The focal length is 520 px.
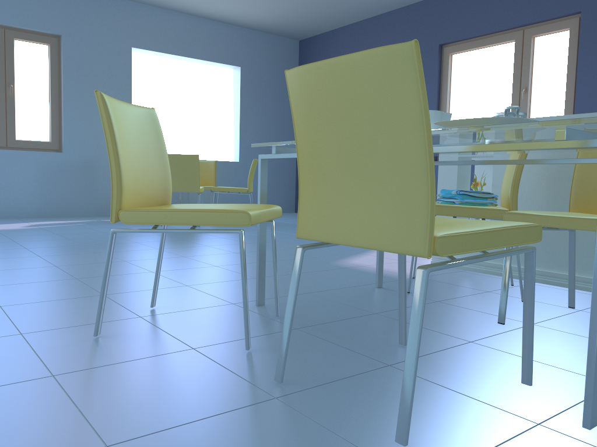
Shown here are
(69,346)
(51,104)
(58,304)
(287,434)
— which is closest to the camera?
(287,434)

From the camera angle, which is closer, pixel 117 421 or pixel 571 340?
pixel 117 421

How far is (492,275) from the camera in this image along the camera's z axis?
2.68 meters

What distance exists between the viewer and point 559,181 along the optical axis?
7.95 ft

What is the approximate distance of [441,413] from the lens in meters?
1.04

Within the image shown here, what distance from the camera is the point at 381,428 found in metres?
0.97

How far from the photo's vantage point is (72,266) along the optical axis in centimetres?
262

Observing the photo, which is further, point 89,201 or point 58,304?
point 89,201

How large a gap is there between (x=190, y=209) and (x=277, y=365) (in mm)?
489

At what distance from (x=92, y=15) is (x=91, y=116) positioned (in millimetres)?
1112

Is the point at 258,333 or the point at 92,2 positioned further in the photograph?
the point at 92,2

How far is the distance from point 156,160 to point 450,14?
15.5ft

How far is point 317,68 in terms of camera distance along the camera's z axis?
101 cm

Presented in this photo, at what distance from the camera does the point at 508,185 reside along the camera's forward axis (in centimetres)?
225

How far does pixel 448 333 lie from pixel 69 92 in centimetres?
532

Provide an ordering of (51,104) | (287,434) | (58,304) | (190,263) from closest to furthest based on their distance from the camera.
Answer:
(287,434) → (58,304) → (190,263) → (51,104)

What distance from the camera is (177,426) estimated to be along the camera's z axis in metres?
0.96

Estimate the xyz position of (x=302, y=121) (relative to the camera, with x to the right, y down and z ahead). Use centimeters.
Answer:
(1, -22, 110)

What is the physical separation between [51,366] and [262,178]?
3.03ft

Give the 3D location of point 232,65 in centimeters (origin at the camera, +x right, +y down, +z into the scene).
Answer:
(-88, -210, 685)

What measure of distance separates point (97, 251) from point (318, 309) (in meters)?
1.88

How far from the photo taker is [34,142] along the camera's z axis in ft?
18.1

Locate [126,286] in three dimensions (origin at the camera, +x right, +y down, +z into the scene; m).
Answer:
(-0.73, 0.27, 2.18)
